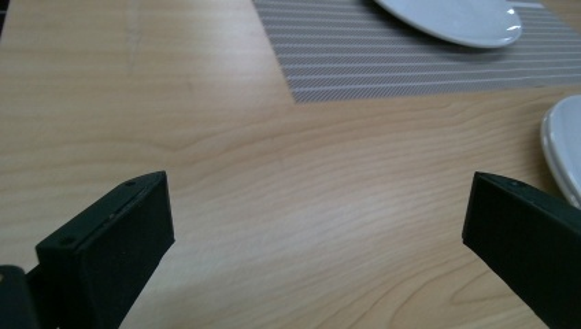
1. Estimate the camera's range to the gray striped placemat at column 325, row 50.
0.252 m
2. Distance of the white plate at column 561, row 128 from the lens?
0.232 m
